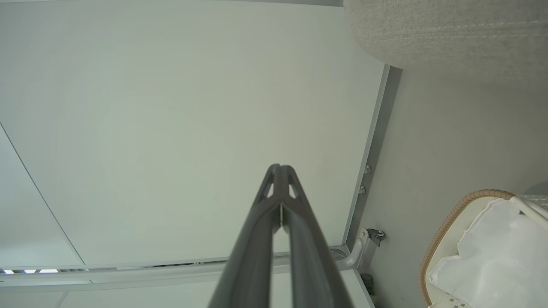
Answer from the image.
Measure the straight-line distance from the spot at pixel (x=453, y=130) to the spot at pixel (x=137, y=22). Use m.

0.856 m

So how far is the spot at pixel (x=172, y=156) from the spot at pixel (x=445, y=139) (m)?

0.820 m

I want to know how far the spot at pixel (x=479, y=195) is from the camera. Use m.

0.315 m

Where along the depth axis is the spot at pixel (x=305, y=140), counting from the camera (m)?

0.741 m

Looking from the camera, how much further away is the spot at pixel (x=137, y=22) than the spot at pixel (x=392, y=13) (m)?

0.307 m

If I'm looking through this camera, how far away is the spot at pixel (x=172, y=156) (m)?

0.720 m

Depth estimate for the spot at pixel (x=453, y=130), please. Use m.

0.512 m

